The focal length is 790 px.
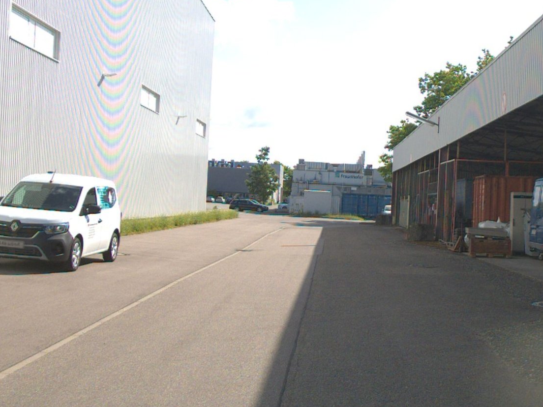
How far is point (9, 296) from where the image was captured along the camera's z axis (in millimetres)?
11756

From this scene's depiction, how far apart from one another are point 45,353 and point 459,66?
215ft

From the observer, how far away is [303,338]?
9.02m

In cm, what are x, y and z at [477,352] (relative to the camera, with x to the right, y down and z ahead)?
(216, 150, 824)

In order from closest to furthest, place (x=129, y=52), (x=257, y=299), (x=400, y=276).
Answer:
(x=257, y=299) < (x=400, y=276) < (x=129, y=52)

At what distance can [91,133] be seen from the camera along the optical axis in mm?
32148

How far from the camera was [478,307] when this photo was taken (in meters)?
11.8

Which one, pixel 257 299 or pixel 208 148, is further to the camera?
pixel 208 148

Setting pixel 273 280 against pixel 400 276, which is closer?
pixel 273 280

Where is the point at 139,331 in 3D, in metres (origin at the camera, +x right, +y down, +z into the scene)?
(-1.55, 1.44, 9.49)

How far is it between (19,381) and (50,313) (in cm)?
374

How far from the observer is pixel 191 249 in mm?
24841

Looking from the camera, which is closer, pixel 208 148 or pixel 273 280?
pixel 273 280

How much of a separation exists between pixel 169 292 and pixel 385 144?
59535 mm

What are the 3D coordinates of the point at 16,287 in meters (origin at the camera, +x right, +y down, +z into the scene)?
(-4.02, 1.27, 12.88)

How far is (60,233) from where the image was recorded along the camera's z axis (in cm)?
1506

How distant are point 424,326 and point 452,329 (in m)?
0.38

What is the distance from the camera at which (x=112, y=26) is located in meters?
34.3

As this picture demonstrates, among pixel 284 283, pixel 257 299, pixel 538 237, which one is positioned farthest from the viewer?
pixel 538 237

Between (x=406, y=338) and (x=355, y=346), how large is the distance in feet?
2.84

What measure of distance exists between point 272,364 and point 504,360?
7.85 ft

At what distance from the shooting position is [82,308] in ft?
36.8

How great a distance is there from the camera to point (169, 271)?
17196 mm
